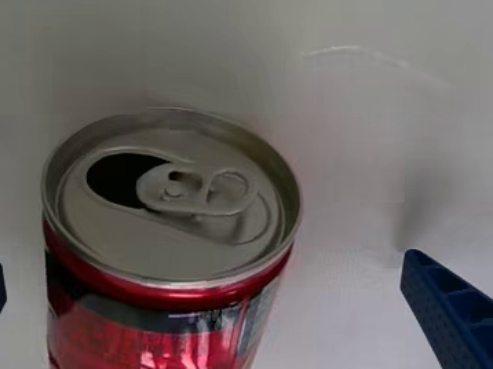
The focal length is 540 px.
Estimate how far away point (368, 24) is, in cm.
11.4
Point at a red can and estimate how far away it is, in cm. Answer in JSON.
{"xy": [159, 322], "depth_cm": 9.7}
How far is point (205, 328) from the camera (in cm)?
9.9
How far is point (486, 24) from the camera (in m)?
0.11
